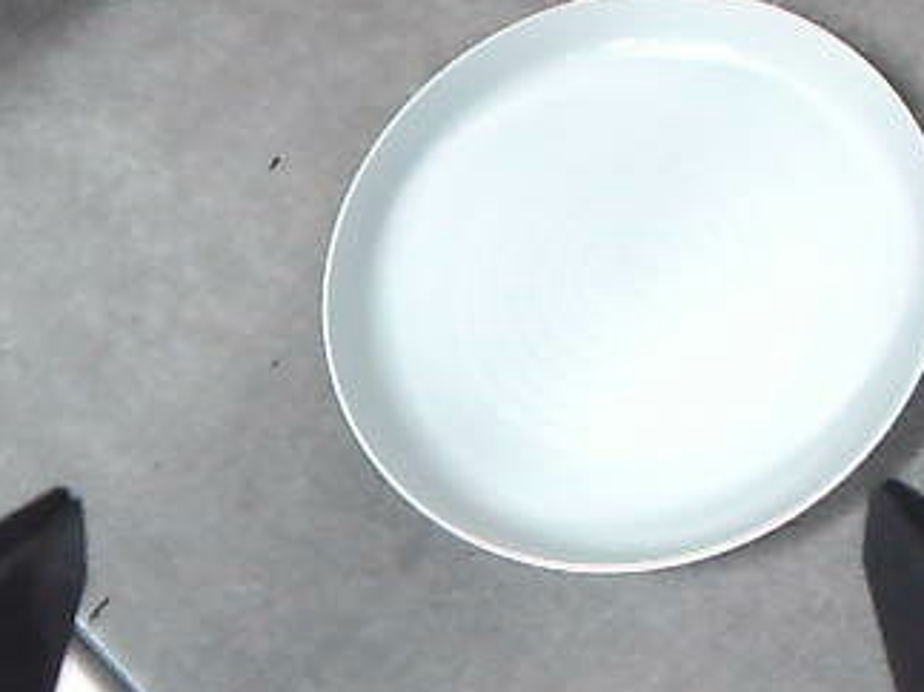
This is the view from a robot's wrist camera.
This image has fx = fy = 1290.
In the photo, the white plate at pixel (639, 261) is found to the right of the gripper.
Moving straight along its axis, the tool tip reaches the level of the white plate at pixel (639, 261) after 25.5 cm.
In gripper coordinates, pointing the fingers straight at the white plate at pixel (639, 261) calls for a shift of 5.0 cm to the right and 8.2 cm down.
